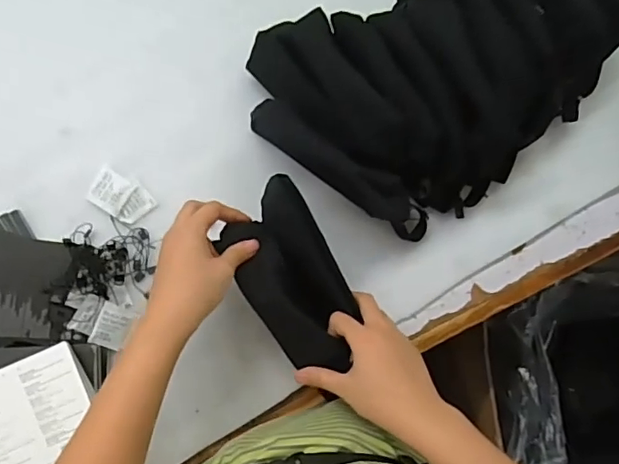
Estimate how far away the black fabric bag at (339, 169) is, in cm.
54.1
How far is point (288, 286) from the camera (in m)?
0.470
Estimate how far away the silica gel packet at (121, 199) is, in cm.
54.7
